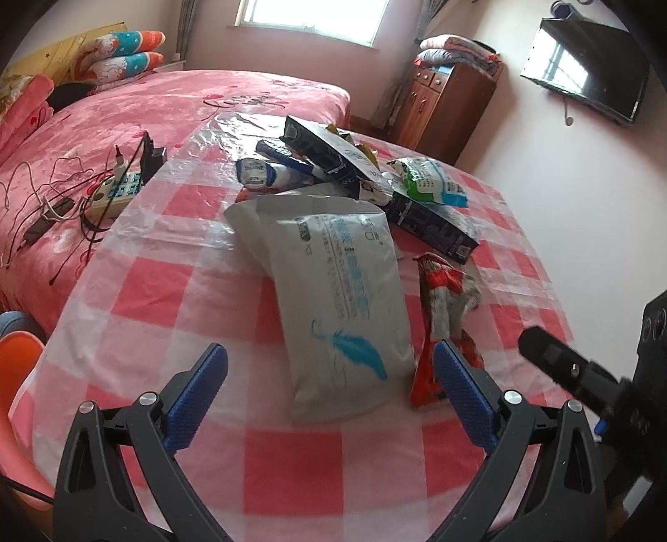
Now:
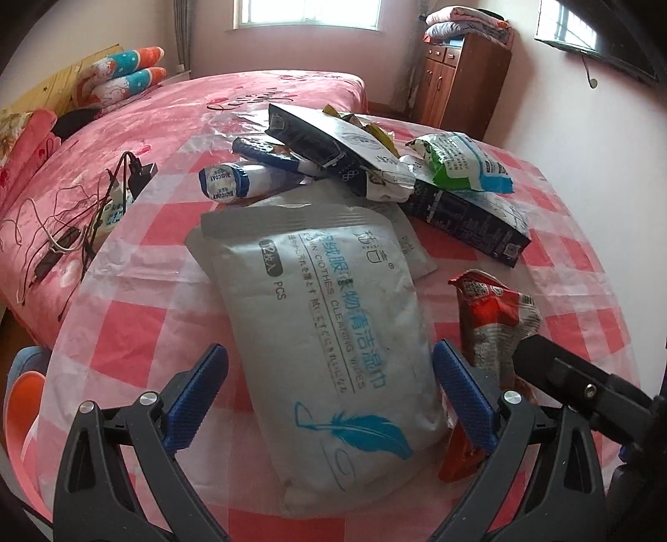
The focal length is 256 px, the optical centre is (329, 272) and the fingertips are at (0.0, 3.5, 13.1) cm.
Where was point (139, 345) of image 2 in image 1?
[166, 293]
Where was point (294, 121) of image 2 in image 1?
[306, 133]
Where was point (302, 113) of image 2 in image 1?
[311, 127]
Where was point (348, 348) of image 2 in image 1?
[347, 290]
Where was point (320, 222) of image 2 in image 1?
[336, 209]
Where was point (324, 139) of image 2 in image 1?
[330, 152]
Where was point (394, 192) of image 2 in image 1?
[378, 197]
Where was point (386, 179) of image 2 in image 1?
[375, 187]
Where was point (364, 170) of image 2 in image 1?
[358, 179]
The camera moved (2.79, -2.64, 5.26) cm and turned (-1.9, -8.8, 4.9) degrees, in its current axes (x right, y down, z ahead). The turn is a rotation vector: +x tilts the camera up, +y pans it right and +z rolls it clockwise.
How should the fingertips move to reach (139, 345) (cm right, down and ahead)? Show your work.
Match in image 1: (166, 293)
Lens distortion: too large to triangulate
Estimated depth ≈ 12.3 cm
Right of the camera ≈ -11.9 cm
Down from the camera ≈ 4.6 cm
From the fingertips = (right, down, depth) - fingertips = (-11.9, 4.6, 12.3) - (0.0, 3.5, 13.1) = (-11.9, 1.1, -0.8) cm
Between the fingers? no
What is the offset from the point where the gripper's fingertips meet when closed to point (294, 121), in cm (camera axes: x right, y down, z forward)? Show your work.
Match in image 1: (306, 133)
Lens distortion: significant, but it mostly cancels in the depth
With the camera's turn undone = (306, 133) rotated by (1.9, 8.8, -4.9) degrees = (333, 123)
Shift in x = 333 - 294 = 39 px
Pixels from centre = 333 - 329 = 4 px
Depth = (focal length · move right - pixels from centre · move ahead) / shift = (256 · 2.79 - 4 · 5.26) / 39 = (714.24 - 21.04) / 39 = 693.2 / 39 = 17.8 cm
Right of the camera ≈ -2.8 cm
Down from the camera ≈ -12.1 cm
From the fingertips = (right, down, depth) - fingertips = (-2.8, -12.1, 17.8) - (0.0, 3.5, 13.1) = (-2.8, -15.6, 4.7) cm
Between the fingers? no
